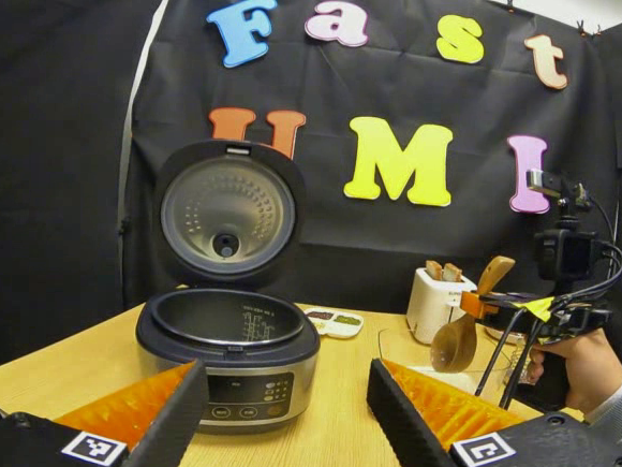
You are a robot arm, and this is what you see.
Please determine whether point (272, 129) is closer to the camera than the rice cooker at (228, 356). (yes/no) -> No.
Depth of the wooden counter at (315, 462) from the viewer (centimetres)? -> 31.3
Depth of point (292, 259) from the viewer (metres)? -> 0.539
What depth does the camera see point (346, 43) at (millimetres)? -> 975
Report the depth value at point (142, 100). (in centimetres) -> 99.3
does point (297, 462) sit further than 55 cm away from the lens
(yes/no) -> No.
